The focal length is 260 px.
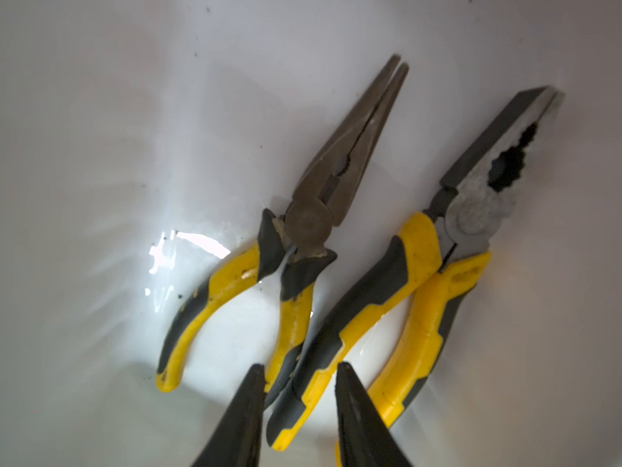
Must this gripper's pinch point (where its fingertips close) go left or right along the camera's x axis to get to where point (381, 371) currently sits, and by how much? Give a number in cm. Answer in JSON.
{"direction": "right", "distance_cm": 3.7}

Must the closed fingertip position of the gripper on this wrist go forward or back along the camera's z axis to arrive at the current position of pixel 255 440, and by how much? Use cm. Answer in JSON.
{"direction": "back", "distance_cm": 3.4}

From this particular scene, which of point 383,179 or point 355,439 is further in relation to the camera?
point 383,179

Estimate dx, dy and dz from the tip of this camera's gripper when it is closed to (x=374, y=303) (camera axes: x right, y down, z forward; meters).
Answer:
(0.027, -0.024, 0.008)

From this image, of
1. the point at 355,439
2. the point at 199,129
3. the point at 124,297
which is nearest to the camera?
the point at 355,439

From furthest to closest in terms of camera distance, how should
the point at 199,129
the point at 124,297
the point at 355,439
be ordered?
the point at 124,297, the point at 199,129, the point at 355,439

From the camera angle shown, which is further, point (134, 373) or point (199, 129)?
point (134, 373)

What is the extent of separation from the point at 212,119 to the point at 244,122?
0.040 ft

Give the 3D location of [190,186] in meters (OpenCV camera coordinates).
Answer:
(-0.049, -0.018, 0.105)

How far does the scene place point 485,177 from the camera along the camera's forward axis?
3.61 inches

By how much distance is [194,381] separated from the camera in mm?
136

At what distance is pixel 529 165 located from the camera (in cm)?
9.1

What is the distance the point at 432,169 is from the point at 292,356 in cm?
9.2

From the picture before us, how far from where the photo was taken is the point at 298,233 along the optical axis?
9.5cm

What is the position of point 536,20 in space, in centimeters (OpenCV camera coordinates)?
(7.5, -6.6, 8.8)

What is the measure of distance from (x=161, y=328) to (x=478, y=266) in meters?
0.143

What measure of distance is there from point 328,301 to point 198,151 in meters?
0.082

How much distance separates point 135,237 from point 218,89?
0.068m

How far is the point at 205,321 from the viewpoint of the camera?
11.5 centimetres

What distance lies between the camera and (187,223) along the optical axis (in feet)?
0.358

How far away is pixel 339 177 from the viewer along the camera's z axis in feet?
0.297

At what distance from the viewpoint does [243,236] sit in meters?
0.112

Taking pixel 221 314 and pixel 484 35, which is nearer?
pixel 484 35

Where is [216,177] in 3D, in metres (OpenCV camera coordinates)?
(-0.038, -0.021, 0.104)

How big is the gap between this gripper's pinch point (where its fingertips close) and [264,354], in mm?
42

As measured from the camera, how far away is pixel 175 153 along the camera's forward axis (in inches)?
3.95

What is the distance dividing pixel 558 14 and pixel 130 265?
0.601ft
